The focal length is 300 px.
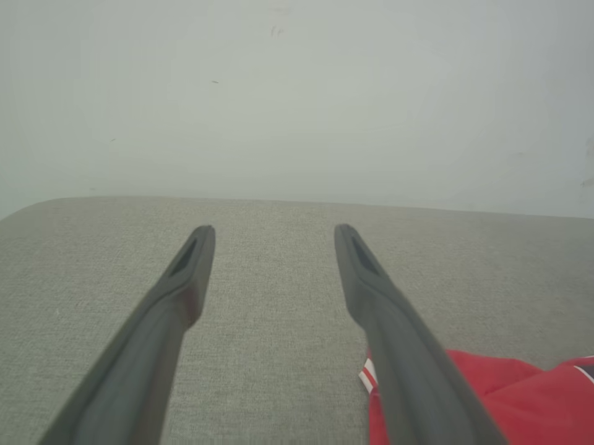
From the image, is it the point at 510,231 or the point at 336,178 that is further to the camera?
the point at 336,178

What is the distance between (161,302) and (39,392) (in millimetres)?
212

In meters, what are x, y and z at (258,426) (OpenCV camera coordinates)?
(-0.025, 0.131, 0.194)

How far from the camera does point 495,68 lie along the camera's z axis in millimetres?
568

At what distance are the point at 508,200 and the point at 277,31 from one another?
2.074 feet

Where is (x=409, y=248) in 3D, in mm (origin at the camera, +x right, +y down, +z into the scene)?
(140, 32, 385)

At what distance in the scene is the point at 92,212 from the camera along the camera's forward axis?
41.9 cm

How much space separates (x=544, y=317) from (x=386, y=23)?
50.1cm

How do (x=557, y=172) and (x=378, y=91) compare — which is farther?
(x=557, y=172)

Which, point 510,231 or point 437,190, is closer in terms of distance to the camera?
point 510,231

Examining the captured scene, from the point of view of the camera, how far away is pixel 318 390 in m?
0.22

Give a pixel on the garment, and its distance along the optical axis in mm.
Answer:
(541, 395), 193 mm

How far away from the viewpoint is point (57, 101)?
1.789 ft

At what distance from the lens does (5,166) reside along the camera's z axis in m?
0.60

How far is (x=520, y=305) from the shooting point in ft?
1.01

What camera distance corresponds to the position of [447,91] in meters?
0.58

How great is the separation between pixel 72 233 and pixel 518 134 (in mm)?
819

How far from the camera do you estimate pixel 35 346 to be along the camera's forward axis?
0.22m
